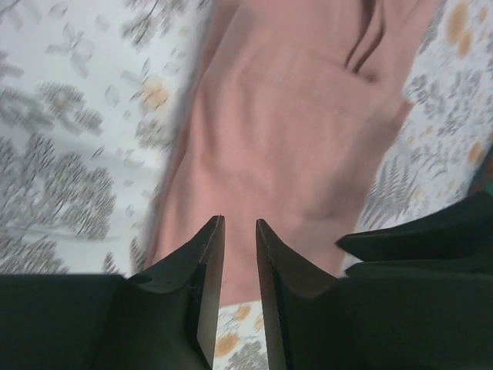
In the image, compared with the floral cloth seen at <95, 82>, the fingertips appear lower.
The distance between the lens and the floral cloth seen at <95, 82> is 5.9 inches.
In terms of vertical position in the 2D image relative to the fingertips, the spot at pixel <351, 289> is further down.
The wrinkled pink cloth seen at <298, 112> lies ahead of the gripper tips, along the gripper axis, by 4.2 inches.
